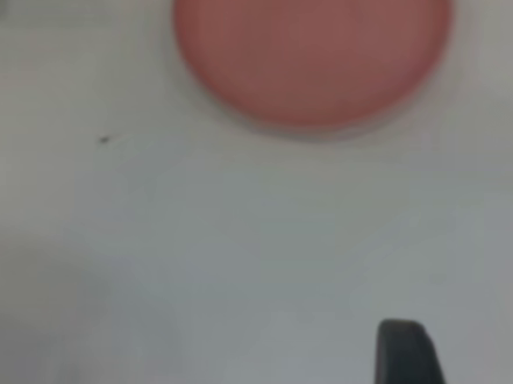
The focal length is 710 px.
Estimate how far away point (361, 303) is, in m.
0.44
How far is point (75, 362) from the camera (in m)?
0.45
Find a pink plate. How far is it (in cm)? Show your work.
Location: (312, 18)
Edges: (173, 20), (451, 20)
Apparent span = 451 - 173 = 278 px
Physical span ≈ 19.8 cm
Distance from the camera = focal length * physical span / apparent span = 710 * 19.8 / 278 = 50.6 cm
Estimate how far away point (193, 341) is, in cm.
44.7
